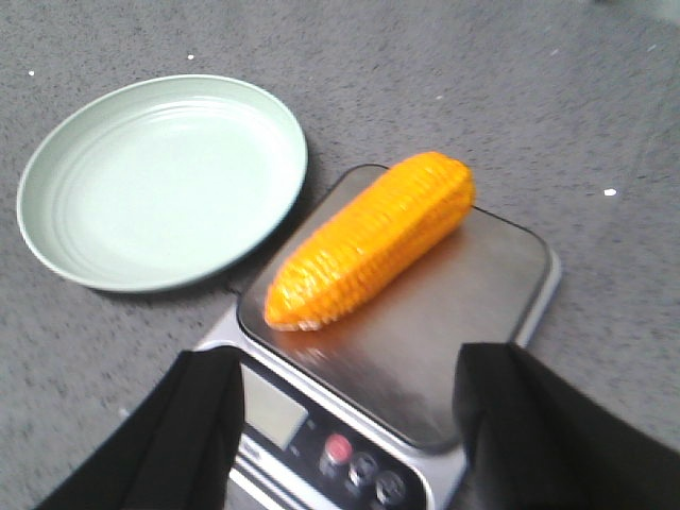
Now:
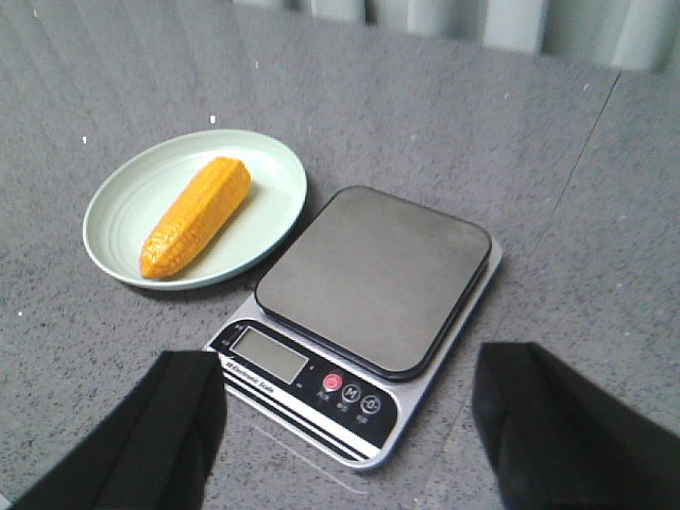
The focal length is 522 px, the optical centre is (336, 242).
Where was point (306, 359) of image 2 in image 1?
[305, 412]
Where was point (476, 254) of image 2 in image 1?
[530, 272]
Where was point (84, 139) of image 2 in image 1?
[31, 73]
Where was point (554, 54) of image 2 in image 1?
[611, 4]
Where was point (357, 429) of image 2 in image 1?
out of view
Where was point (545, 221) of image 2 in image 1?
[608, 222]
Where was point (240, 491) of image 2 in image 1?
out of view
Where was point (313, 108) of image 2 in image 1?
[317, 52]
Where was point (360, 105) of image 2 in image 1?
[375, 52]
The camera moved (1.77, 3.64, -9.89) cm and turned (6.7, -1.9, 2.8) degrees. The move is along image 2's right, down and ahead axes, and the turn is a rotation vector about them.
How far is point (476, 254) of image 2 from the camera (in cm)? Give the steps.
Match in image 1: (530, 272)
Lens distortion: small
With the camera's turn undone = (530, 272) rotated by (-6.7, 1.9, -2.8) degrees = (555, 324)
Parallax in x = 555 − 476 = 79 px
Pixels from centre = 555 − 336 = 219 px
Depth = (focal length × move right − pixels from centre × move ahead) / parallax = (522 × 1.77 − 219 × (-9.89)) / 79 = (923.94 − (-2165.91)) / 79 = 3089.85 / 79 = 39.1 cm
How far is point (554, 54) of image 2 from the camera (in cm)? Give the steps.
Match in image 1: (611, 4)
Lens distortion: small
With the camera's turn undone = (611, 4) rotated by (-6.7, 1.9, -2.8) degrees = (610, 58)
Parallax in x = 610 − 554 = 56 px
Pixels from centre = 610 − 336 = 274 px
Depth = (focal length × move right − pixels from centre × move ahead) / parallax = (522 × 1.77 − 274 × (-9.89)) / 56 = (923.94 − (-2709.86)) / 56 = 3633.8 / 56 = 64.9 cm
